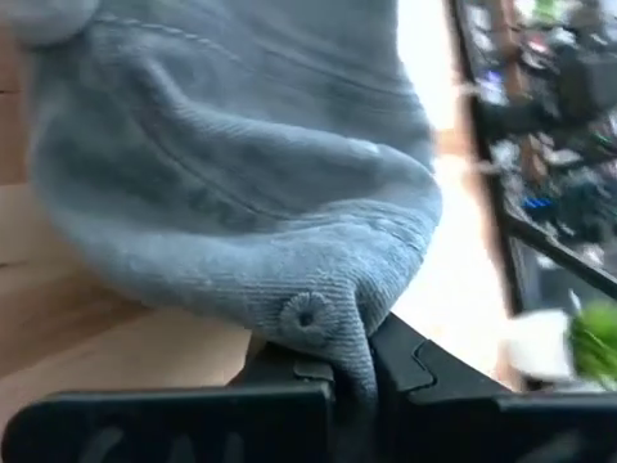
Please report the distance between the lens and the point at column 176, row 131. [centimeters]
10.3 centimeters
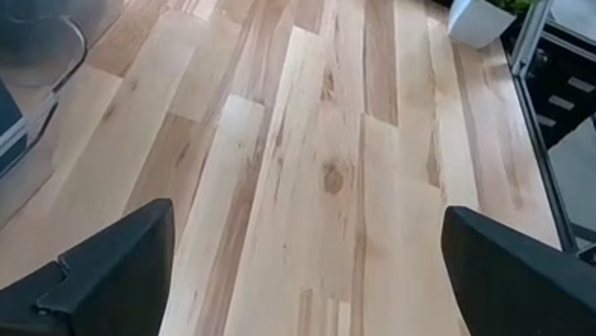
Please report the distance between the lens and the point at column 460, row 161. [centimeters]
52.6 centimeters
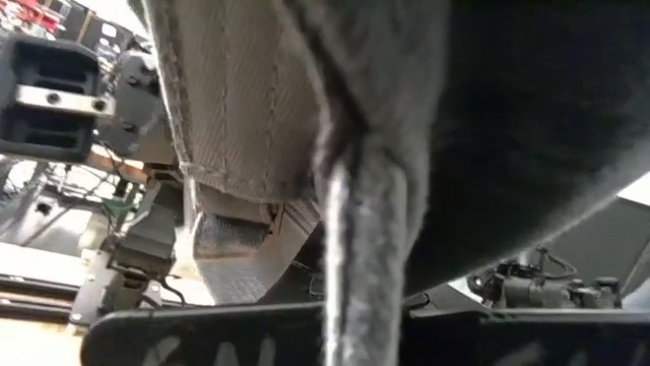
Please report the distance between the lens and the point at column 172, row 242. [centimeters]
48.9 centimeters
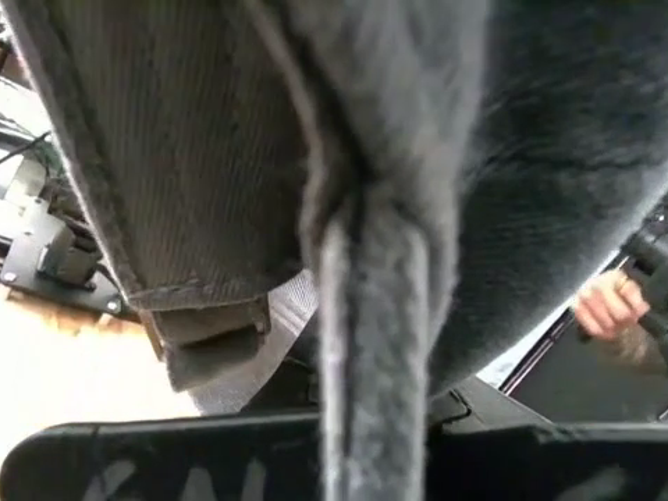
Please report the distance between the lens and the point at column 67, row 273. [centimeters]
51.9 centimeters
